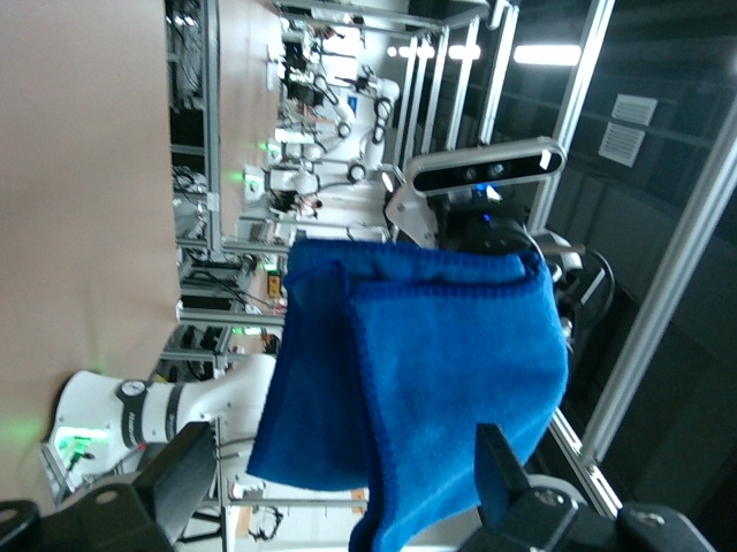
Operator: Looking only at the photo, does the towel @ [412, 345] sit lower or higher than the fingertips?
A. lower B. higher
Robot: B.
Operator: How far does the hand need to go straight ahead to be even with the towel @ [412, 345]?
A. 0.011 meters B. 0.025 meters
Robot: B.
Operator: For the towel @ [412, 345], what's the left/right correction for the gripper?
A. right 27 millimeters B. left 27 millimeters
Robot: A.
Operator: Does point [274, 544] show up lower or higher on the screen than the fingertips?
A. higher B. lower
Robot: B.
